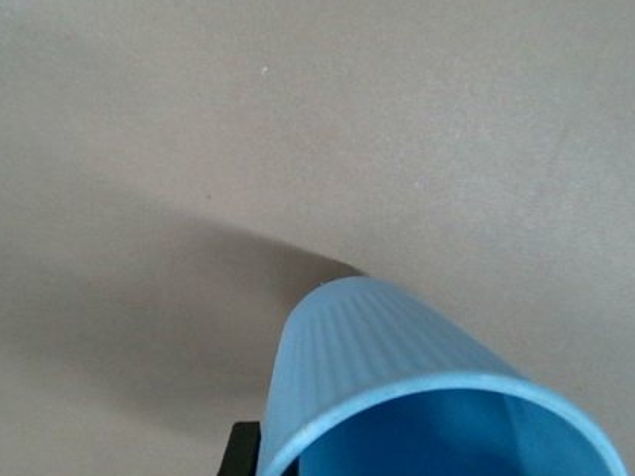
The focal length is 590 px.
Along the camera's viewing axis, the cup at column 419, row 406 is two hundred nine millimetres out.
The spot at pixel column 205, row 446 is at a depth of two hundred twenty-nine millimetres.
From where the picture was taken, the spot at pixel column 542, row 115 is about two hundred nineteen millimetres away.
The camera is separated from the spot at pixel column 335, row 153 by two hundred twelve millimetres.
